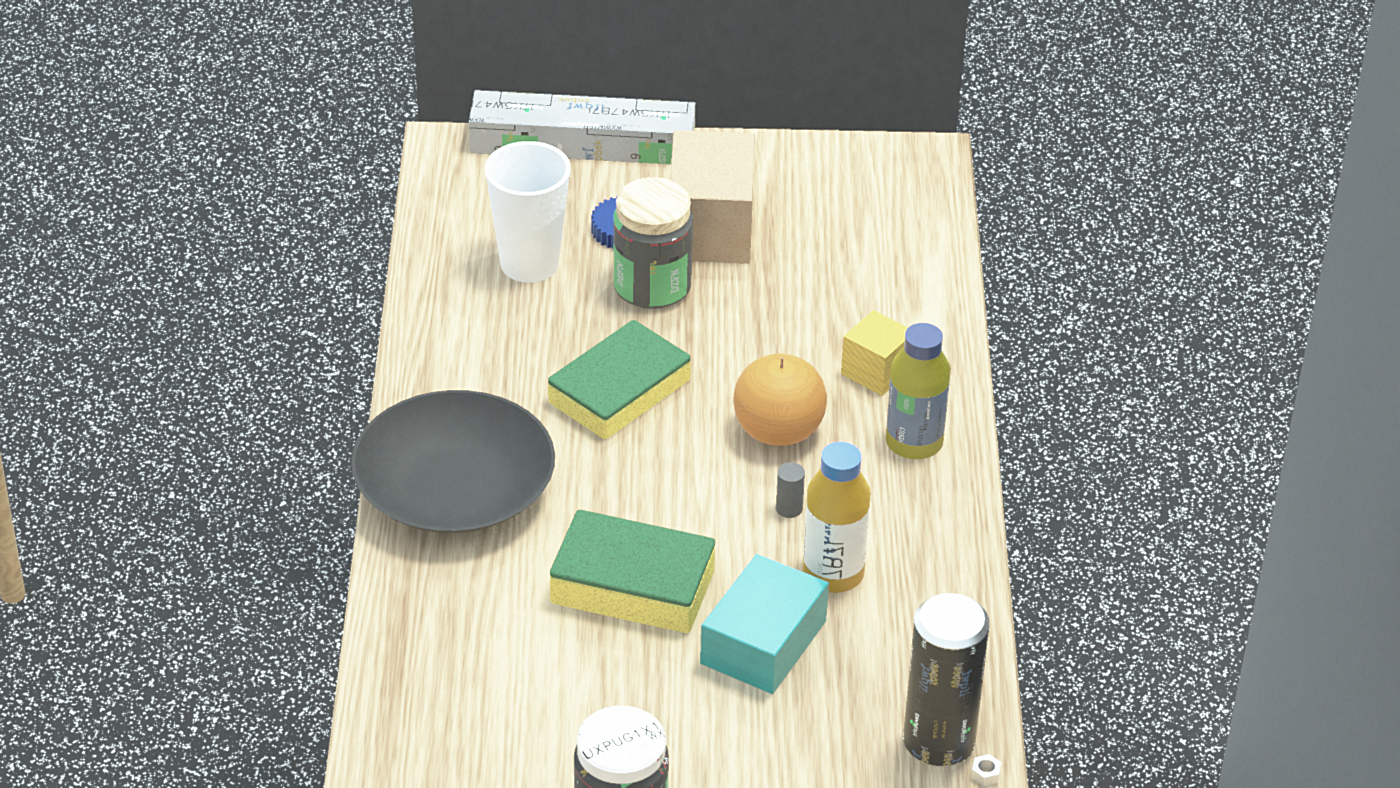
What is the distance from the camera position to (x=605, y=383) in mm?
2565

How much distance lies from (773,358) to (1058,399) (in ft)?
4.800

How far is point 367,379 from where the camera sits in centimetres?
394.4

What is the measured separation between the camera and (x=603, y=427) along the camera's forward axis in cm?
254.6

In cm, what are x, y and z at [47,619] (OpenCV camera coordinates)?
(-74.5, 25.7, 363.5)

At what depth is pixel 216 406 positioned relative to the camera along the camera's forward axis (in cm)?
390.2

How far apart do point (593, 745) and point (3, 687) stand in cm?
156.3

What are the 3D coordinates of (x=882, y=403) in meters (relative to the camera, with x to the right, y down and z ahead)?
(0.149, 0.008, 2.594)

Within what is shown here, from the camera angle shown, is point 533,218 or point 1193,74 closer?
point 533,218

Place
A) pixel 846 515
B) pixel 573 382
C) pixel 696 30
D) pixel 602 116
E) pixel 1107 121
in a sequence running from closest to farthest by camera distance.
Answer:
1. pixel 846 515
2. pixel 573 382
3. pixel 602 116
4. pixel 696 30
5. pixel 1107 121

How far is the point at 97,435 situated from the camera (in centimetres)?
386.0

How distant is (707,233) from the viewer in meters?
2.699

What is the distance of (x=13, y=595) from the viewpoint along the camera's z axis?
11.957 ft

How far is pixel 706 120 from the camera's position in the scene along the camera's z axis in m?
3.109

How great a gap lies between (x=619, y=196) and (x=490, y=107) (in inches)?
9.29

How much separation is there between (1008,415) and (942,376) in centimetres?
143.4

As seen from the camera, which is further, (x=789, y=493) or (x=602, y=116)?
(x=602, y=116)
